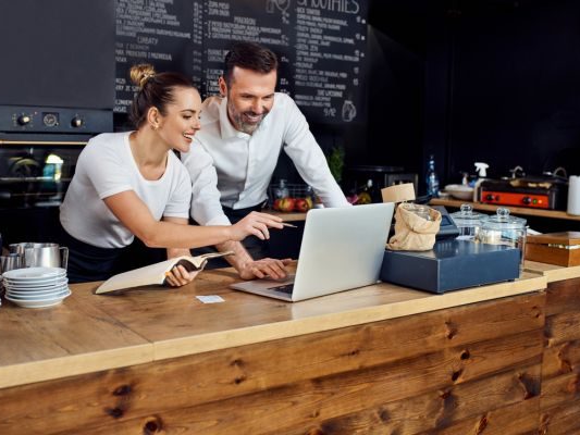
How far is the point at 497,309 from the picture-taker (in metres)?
2.14

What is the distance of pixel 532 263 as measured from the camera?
2501 mm

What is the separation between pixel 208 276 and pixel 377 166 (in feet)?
10.2

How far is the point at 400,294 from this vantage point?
2.00 m

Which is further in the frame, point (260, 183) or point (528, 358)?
point (260, 183)

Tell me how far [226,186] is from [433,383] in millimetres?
1881

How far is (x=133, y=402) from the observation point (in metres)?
1.45

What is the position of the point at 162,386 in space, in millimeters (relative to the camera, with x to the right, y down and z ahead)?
(-268, 356, 1489)

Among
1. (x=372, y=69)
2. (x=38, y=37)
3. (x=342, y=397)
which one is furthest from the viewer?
(x=372, y=69)

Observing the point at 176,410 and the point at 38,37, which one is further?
the point at 38,37

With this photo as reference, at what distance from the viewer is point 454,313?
2.03 meters

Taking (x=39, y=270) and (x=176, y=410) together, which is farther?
(x=39, y=270)

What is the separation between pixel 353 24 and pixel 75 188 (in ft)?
10.6

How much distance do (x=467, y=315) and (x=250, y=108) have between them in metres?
1.25

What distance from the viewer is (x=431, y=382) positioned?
2.00 metres

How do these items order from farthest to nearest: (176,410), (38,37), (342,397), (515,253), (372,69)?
1. (372,69)
2. (38,37)
3. (515,253)
4. (342,397)
5. (176,410)

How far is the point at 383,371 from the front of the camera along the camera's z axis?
188 cm

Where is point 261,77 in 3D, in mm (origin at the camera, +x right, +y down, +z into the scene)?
(-109, -540, 2735)

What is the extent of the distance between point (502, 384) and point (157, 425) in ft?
3.85

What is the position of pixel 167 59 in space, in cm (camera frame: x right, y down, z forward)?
(-77, -99, 444)

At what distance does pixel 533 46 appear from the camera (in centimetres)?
536

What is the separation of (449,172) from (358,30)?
56.4 inches

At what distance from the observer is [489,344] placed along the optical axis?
84.2 inches
